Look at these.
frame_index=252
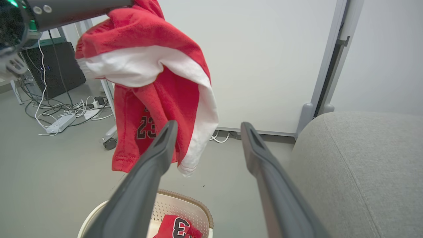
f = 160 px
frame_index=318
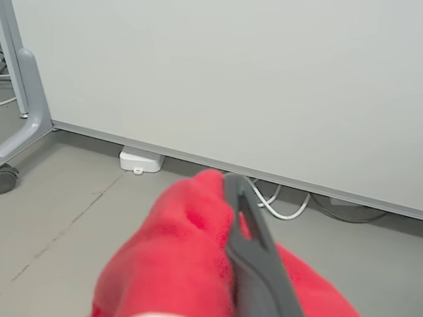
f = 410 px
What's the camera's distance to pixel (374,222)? About 77.4 centimetres.
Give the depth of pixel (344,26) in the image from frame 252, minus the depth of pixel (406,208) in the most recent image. -18.9 centimetres.
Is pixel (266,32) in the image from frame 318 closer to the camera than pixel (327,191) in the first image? No.
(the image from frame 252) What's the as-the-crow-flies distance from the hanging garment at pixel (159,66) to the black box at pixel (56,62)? About 215.3 centimetres.
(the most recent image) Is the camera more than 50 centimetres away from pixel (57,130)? Yes.
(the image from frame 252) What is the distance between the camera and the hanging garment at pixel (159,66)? About 13.2 centimetres.
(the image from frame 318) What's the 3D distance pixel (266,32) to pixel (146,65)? About 23.6 centimetres.
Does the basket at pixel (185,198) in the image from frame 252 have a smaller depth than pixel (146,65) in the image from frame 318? Yes.
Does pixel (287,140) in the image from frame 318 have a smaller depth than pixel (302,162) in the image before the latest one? No.
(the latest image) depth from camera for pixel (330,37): About 58.6 centimetres.
